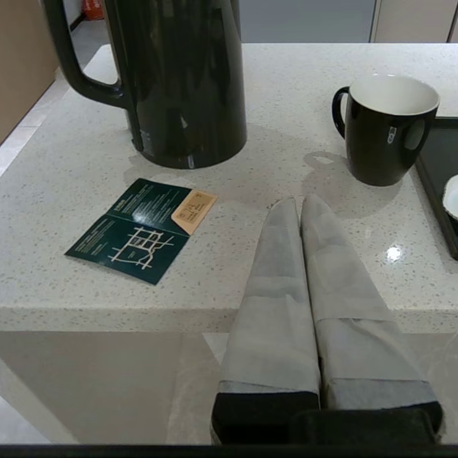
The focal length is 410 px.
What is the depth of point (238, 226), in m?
0.418
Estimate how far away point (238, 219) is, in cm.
42.6
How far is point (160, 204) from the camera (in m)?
0.440
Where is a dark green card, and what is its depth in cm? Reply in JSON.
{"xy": [134, 240], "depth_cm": 39.9}
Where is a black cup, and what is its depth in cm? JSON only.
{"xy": [402, 99], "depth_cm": 44.9}
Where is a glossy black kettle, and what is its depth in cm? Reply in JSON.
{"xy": [176, 90], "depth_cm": 42.7}
